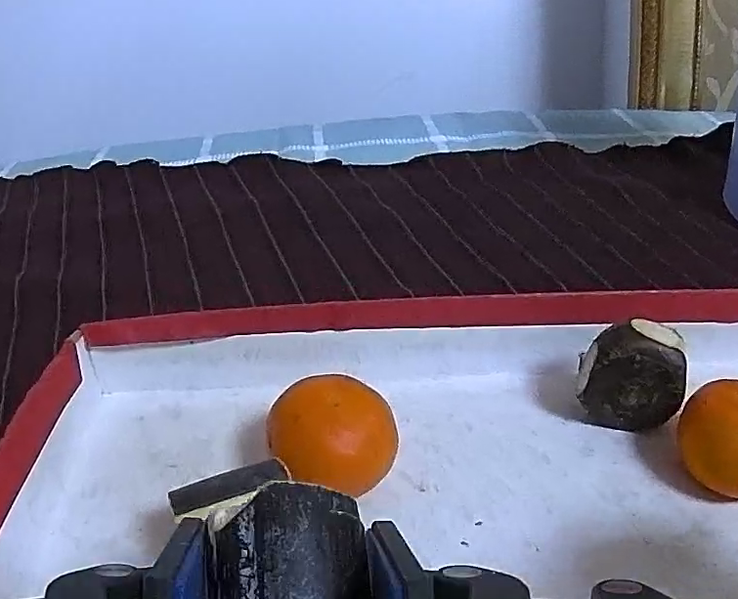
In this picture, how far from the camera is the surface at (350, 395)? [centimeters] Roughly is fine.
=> 23 cm
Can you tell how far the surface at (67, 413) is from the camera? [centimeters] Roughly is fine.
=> 26 cm
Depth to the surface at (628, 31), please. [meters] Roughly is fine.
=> 0.69 m
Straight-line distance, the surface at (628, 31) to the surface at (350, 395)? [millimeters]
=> 618 mm
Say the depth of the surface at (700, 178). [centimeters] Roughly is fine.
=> 48 cm
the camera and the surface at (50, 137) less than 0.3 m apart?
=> no
